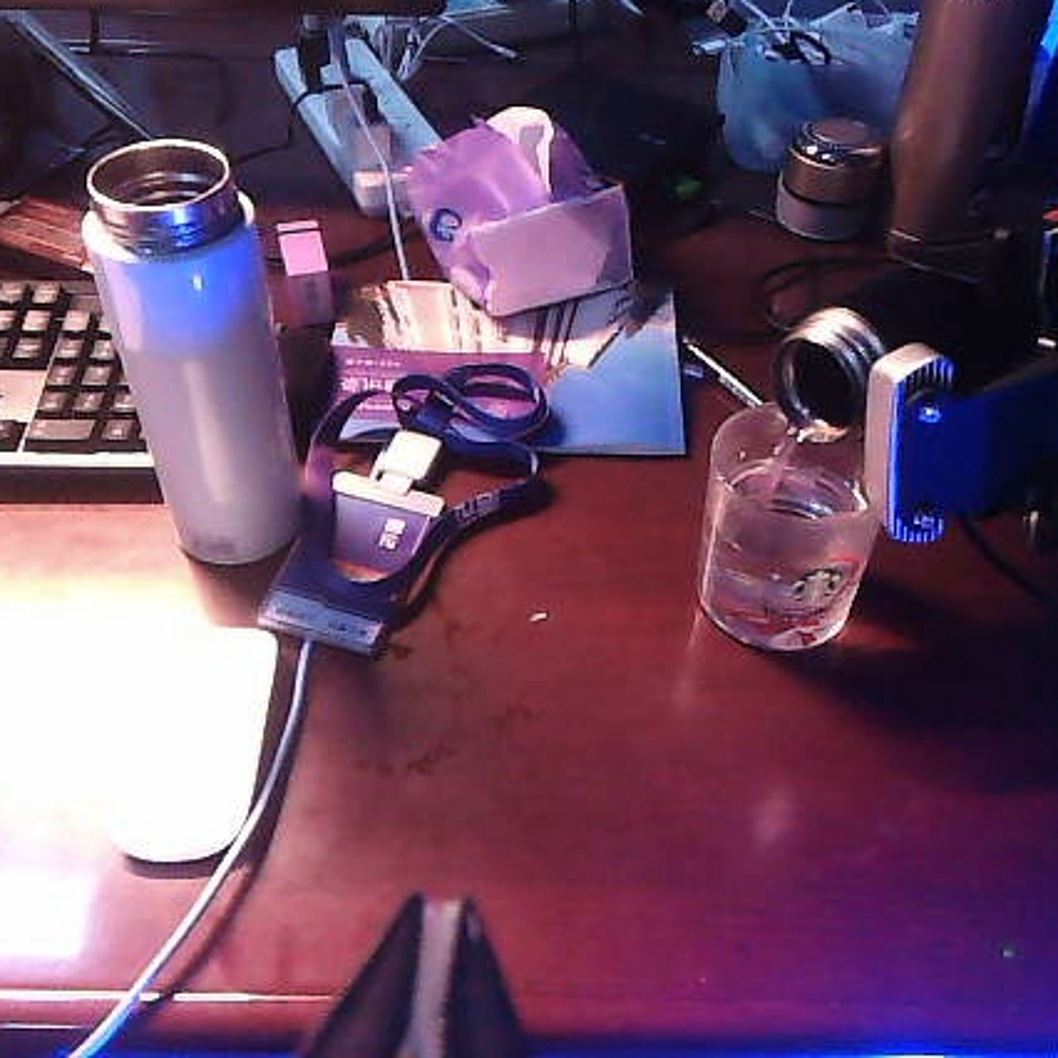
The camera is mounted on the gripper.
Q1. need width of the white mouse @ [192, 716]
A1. 6.5 centimeters

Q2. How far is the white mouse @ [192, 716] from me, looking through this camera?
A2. 49.0 centimeters

